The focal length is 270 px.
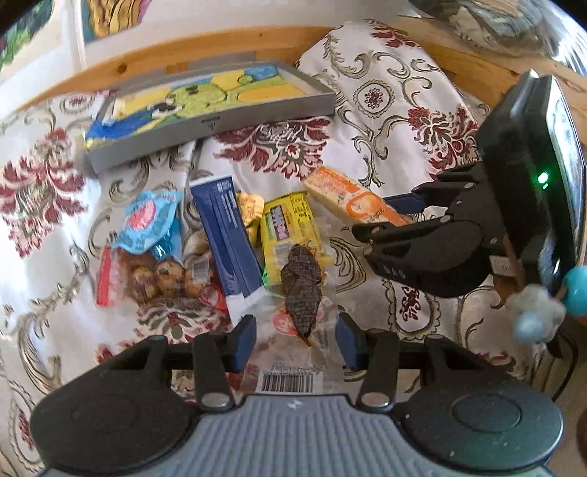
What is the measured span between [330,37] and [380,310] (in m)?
0.499

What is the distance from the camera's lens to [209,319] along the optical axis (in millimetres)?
221

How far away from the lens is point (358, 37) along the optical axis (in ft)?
1.207

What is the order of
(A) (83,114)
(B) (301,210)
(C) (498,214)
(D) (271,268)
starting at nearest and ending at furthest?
(C) (498,214) → (D) (271,268) → (B) (301,210) → (A) (83,114)

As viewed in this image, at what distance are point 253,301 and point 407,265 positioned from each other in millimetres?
120

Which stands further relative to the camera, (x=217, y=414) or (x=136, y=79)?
(x=136, y=79)

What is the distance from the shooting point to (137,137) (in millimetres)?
263

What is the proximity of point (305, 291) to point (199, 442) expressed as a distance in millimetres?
119

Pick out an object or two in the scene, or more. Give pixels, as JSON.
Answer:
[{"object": "clear pouch", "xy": [299, 330]}]

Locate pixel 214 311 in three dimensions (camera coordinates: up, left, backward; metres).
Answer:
(-0.050, 0.071, -0.228)

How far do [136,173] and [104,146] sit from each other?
0.201 ft

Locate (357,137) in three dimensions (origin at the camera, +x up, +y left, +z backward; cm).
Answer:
(15.3, -8.0, -32.6)

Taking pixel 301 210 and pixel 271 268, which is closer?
pixel 271 268

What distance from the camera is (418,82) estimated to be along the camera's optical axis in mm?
314

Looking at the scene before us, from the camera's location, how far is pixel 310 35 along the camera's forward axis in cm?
44.9

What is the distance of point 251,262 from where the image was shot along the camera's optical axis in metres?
0.222

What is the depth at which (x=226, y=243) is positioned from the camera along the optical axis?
22.9 centimetres

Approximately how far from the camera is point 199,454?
0.133 feet
